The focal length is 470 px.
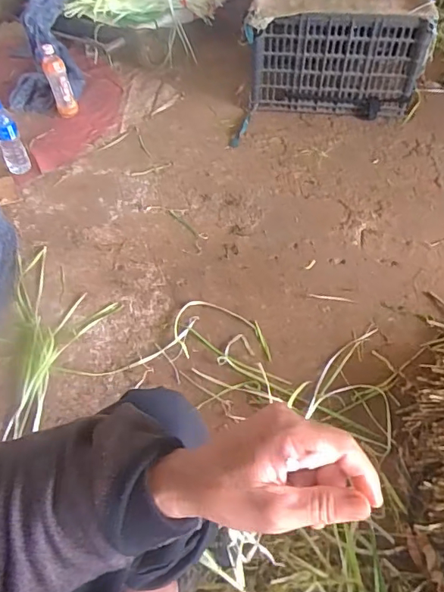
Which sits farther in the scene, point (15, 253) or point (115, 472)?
point (15, 253)

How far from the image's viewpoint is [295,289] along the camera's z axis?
1082 millimetres

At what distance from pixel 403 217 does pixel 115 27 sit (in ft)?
4.001

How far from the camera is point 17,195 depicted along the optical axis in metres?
1.303

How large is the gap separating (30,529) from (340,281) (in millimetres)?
898

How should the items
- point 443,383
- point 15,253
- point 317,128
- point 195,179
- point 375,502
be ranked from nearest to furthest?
1. point 375,502
2. point 443,383
3. point 15,253
4. point 195,179
5. point 317,128

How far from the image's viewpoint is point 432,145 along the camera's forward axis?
1.427 m

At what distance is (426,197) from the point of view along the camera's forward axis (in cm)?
128.4

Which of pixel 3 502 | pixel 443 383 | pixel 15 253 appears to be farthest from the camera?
pixel 15 253

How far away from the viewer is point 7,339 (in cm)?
101.9

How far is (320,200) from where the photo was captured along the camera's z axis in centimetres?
127.6

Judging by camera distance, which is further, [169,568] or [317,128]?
[317,128]

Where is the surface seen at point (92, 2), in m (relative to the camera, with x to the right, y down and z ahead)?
(-0.456, -1.031, 1.616)

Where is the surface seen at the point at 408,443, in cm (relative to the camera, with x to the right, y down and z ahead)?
(32.7, 25.8, 83.4)

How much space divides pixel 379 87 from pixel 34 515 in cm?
153.9

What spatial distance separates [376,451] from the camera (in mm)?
850

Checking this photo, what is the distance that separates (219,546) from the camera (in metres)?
0.717

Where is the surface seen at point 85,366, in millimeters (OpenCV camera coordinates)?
(-284, 146, 975)

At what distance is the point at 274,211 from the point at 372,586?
2.771 feet

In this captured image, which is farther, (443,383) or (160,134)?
(160,134)

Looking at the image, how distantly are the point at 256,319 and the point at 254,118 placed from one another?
0.787 meters

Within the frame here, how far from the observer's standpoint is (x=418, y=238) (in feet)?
3.883

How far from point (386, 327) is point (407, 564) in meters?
0.449
